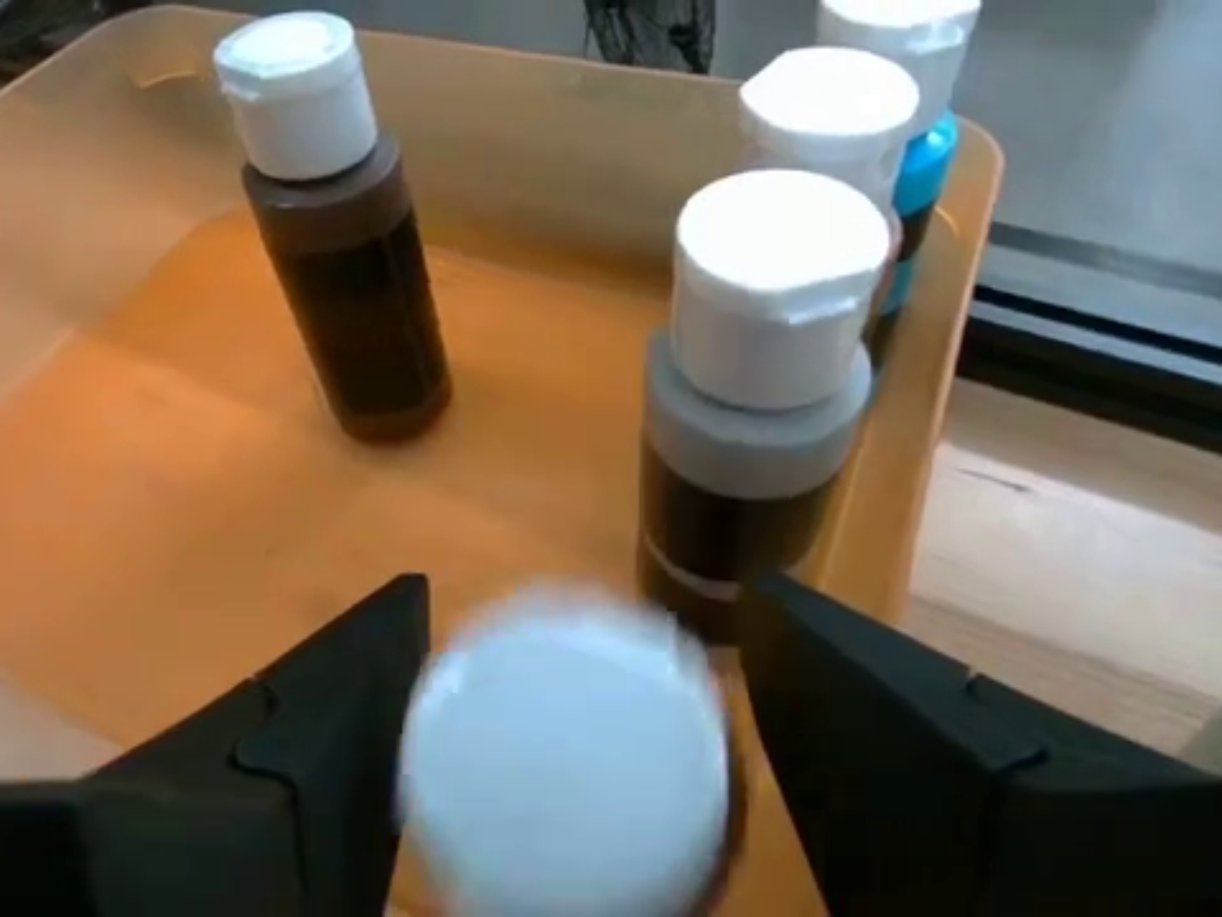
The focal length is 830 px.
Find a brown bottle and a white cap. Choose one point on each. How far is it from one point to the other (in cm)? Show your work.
Brown bottle: at (332, 202), depth: about 16.7 cm
White cap: at (286, 62), depth: about 15.4 cm
Difference across the image: about 2.3 cm
Depth difference = 16.7 - 15.4 = 1.3 cm
Total distance = sqrt(difference across the image^2 + depth difference^2) = sqrt(2.3^2 + 1.3^2) = 2.6 cm
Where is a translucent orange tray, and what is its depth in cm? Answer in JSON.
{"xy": [14, 431], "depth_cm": 24.4}
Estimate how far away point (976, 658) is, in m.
0.174
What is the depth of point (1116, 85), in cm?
179.9
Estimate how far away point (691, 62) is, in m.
1.506
